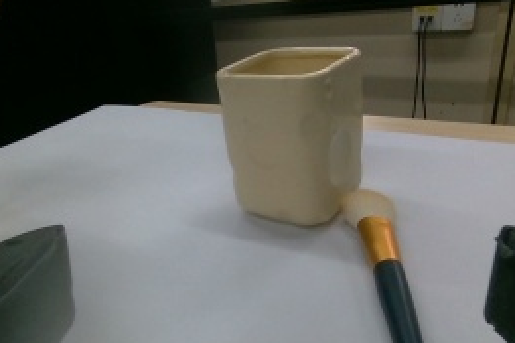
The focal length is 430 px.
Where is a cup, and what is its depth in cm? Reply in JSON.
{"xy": [291, 87], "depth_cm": 25.3}
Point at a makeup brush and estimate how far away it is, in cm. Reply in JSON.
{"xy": [367, 205], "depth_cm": 28.7}
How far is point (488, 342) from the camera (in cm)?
19.9
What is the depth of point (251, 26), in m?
1.643
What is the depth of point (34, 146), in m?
0.568
